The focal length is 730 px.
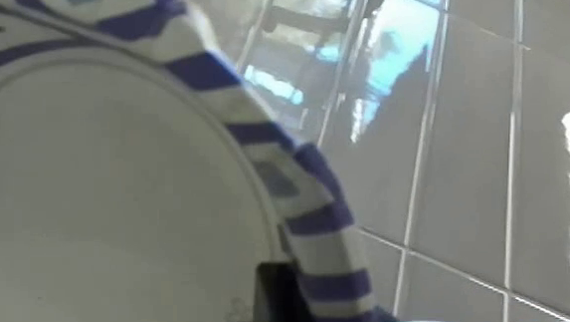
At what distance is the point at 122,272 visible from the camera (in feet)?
0.64

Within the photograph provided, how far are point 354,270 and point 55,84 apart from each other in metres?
0.09

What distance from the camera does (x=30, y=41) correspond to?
6.30 inches

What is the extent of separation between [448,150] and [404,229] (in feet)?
0.46

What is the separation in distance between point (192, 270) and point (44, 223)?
4.5 cm

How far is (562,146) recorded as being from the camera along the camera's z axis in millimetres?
914

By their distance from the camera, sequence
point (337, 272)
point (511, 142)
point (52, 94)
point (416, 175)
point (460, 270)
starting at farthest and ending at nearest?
point (511, 142) → point (416, 175) → point (460, 270) → point (52, 94) → point (337, 272)

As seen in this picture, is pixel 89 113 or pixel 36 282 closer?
pixel 89 113

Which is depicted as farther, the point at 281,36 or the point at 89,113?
the point at 281,36

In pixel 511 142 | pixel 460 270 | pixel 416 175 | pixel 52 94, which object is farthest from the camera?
pixel 511 142

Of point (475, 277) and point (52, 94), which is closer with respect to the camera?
point (52, 94)

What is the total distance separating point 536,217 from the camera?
819 millimetres

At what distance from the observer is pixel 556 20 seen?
1.08 metres

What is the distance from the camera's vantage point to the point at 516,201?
0.82 metres

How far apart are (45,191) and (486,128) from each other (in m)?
0.74

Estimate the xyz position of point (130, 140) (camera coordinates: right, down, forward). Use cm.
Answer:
(-3.8, -0.5, 17.8)

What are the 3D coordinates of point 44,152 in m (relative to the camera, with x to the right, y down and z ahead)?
(-0.063, -0.003, 0.185)

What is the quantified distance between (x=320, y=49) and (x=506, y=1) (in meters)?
0.35

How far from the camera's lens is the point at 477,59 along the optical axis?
0.95m

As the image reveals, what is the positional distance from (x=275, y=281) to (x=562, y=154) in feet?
2.67

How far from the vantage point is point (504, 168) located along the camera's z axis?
84.5 cm

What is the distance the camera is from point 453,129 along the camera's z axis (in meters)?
0.85

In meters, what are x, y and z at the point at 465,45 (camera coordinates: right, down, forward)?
(0.212, -0.137, 0.956)
